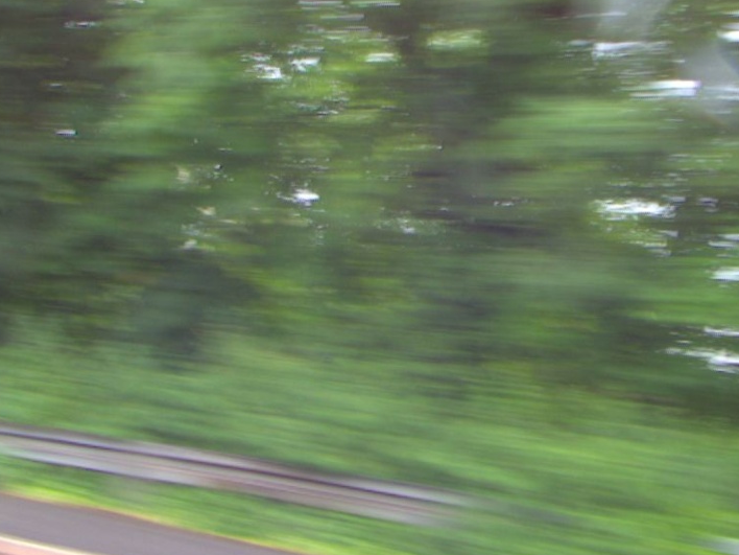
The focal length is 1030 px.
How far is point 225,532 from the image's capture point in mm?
7944

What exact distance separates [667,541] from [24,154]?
8503 mm

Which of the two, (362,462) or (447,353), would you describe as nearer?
(362,462)

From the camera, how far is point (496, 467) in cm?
787

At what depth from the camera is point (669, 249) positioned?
25.9 ft

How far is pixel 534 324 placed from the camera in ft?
34.9

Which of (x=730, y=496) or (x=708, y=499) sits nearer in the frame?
(x=730, y=496)

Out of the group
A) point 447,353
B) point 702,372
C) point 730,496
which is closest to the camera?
point 730,496

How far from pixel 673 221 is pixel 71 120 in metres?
6.83

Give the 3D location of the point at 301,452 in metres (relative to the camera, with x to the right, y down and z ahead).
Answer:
(-0.57, 1.40, 8.51)

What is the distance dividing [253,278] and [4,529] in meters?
7.45

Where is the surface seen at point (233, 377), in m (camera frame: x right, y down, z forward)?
(-1.22, 0.86, 9.14)

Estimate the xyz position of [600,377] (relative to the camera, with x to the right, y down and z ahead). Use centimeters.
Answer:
(241, 101, 1068)

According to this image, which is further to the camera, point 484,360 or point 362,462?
point 484,360

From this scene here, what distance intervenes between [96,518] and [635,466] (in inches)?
166

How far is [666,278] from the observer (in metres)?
8.25

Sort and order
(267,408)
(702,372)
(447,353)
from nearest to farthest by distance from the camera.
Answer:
(702,372), (267,408), (447,353)

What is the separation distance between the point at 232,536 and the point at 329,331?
3.70 m

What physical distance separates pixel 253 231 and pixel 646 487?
8.31 m

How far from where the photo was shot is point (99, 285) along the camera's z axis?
13428 millimetres

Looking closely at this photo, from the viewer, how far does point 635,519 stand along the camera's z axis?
6912mm

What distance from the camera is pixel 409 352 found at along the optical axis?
35.8ft

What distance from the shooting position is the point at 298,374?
9.60 meters
